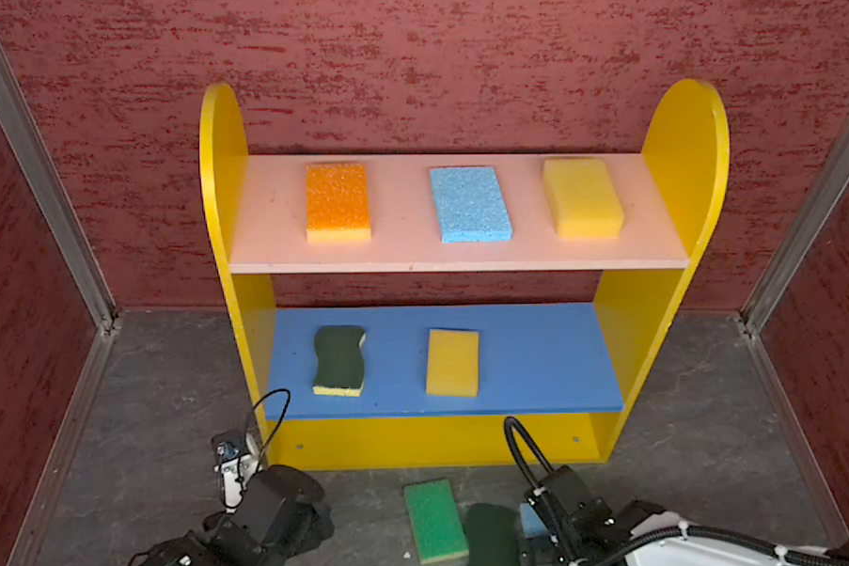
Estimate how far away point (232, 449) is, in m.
0.70
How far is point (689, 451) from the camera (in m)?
1.06
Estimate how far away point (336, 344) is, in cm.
97.8
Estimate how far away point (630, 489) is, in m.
1.01
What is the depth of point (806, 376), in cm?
111.9
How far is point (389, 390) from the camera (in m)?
0.94
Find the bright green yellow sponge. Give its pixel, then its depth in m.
(440, 530), 0.950 m
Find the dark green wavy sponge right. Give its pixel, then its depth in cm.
(491, 529), 95.8 cm
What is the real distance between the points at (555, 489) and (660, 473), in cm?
36.9
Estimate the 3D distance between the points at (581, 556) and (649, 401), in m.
0.50
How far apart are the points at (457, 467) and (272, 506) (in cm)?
49.0
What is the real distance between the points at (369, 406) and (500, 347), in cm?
21.0
